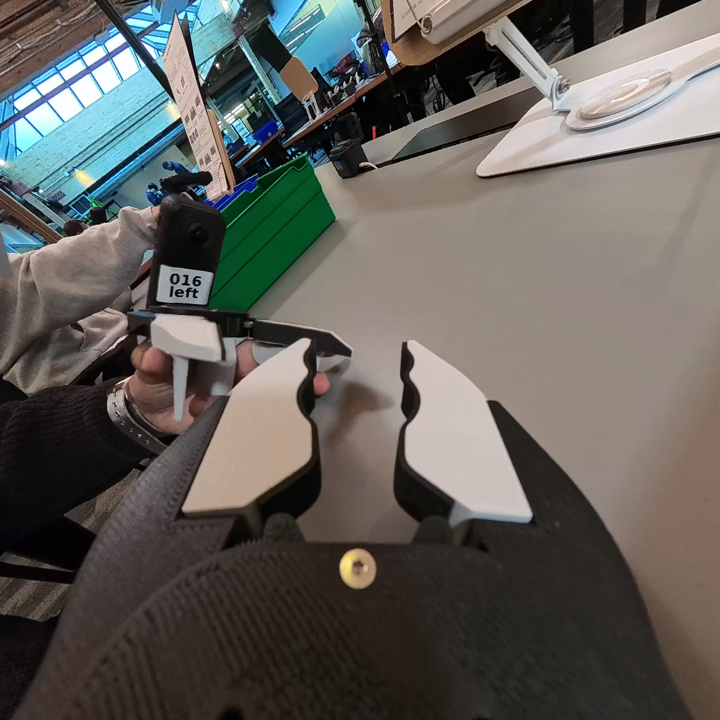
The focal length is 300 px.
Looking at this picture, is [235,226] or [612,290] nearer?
[612,290]

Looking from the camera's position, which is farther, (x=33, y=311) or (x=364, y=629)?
(x=33, y=311)

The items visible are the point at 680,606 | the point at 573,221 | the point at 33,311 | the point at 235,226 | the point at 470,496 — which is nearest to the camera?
the point at 470,496

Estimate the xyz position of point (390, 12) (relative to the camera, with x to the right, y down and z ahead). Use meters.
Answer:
(0.028, -0.325, 0.283)

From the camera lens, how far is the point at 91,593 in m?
0.05

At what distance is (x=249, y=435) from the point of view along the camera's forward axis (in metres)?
0.08

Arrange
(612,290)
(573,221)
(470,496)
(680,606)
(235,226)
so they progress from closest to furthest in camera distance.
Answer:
(470,496) < (680,606) < (612,290) < (573,221) < (235,226)

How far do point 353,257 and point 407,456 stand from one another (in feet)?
1.15

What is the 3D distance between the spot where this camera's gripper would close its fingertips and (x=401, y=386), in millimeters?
78

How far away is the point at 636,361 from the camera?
0.14 metres

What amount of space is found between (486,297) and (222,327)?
0.20 m

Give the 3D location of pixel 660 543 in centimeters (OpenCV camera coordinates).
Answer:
(10.5, 6.4, 10.6)

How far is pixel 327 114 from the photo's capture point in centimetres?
216.6

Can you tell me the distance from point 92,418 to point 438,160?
1.758 ft

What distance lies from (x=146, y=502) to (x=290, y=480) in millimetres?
30

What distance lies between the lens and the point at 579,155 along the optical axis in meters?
0.27

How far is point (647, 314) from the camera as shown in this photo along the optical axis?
15.6cm

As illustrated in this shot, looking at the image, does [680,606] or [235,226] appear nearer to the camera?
[680,606]

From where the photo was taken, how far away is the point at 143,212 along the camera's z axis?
0.75 metres

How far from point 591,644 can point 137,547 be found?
76 mm

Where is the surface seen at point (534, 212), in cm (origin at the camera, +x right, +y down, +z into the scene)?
(14.8, -12.6, 25.7)

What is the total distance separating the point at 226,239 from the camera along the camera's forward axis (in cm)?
41.7

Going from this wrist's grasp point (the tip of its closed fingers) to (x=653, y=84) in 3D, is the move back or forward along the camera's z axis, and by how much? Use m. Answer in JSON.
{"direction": "forward", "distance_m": 0.113}

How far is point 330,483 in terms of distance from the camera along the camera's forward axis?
0.19m

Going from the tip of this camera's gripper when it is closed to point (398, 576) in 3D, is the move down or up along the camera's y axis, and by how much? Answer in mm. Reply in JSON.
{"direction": "down", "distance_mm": 43}

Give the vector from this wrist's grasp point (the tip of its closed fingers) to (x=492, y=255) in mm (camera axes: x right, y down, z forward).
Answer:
(110, -78, 102)

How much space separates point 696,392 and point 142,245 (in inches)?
38.05
